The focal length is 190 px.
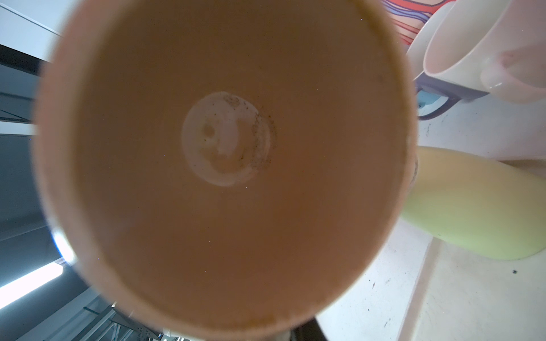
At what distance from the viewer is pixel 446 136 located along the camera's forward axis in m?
0.276

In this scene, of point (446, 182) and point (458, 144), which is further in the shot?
point (458, 144)

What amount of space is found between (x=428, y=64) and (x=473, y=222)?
156 mm

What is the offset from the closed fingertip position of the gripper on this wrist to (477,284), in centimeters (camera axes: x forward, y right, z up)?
(8.9, 20.9, -5.3)

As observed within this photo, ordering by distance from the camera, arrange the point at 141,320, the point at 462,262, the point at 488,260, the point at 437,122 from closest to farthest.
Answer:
the point at 141,320, the point at 488,260, the point at 462,262, the point at 437,122

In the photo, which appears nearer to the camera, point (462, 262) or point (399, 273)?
point (462, 262)

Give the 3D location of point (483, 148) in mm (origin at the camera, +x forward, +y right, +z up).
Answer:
(221, 257, 23)

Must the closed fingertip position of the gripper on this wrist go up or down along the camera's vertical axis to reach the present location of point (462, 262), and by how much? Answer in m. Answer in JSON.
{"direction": "down", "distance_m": 0.042}

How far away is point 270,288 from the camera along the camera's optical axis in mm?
65

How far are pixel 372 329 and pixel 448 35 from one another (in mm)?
377

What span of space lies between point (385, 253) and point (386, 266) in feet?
0.064

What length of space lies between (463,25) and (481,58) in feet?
0.231

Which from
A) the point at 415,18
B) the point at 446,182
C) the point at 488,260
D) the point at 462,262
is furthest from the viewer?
the point at 415,18

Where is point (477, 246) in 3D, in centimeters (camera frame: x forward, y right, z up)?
(16.3, 18.5, -6.1)

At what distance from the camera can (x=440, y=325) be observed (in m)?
0.204

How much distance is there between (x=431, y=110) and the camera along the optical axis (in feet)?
1.056

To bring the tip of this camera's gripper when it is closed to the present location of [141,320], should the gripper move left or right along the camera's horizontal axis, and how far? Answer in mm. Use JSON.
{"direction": "left", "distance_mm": 28}

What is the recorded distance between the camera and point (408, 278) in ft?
0.861

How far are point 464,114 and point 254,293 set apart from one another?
0.356 m

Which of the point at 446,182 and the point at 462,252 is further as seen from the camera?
the point at 462,252

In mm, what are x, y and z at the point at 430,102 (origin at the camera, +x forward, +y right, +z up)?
(323, 287, 107)

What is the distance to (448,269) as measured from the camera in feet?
0.699

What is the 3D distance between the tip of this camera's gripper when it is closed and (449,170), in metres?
0.174

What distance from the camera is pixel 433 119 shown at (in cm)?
31.1

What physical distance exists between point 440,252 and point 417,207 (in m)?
0.121

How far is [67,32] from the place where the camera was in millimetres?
43

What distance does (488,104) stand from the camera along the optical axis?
0.762 ft
